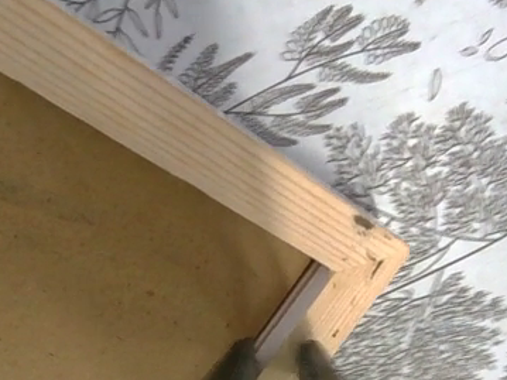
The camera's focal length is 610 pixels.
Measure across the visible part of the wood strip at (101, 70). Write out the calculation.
Actual size ≈ 1.5 cm
Edge pixels: (75, 115), (116, 45)
Size in the image = √((116 − 75)² + (115 − 45)²) = 81 px
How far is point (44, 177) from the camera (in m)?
0.127
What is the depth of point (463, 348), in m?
0.198
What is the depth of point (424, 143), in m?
0.160
